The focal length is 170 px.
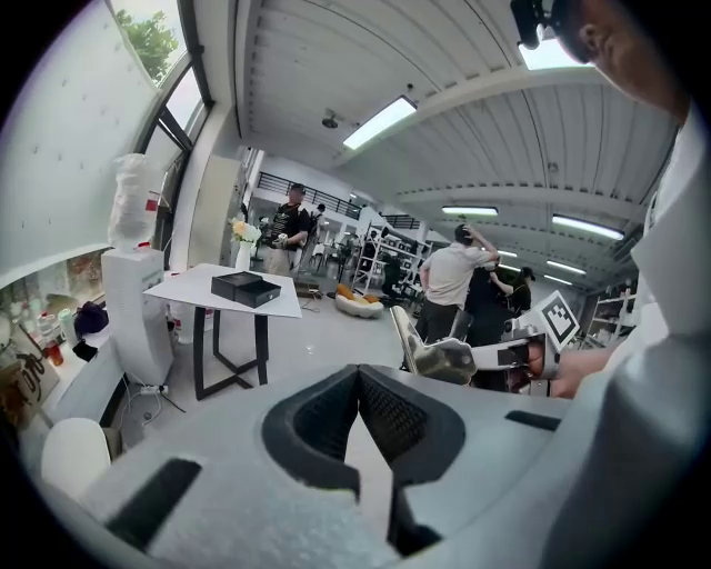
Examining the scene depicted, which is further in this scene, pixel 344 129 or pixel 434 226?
pixel 434 226

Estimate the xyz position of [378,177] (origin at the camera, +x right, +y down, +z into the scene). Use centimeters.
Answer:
(52.2, -248.3, 349.4)

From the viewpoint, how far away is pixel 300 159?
9.411ft

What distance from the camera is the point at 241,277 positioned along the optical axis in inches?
31.07

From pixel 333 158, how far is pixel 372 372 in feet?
13.51

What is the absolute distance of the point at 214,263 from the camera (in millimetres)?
1725

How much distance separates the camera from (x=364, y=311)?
9.522 ft

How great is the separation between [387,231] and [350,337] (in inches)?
104.11

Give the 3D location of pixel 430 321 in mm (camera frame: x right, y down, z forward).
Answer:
(680, 344, 1434)

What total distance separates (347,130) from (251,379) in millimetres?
3372

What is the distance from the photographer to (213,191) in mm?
1486

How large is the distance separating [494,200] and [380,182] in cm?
259.5

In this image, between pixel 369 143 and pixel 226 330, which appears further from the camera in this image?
pixel 369 143

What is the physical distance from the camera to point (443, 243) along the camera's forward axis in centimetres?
521.4

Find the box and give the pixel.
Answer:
(247, 289)

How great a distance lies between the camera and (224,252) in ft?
6.54

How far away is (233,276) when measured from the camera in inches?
30.24

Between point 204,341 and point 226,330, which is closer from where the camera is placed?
point 204,341

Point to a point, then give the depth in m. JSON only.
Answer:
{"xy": [358, 383], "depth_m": 0.096}
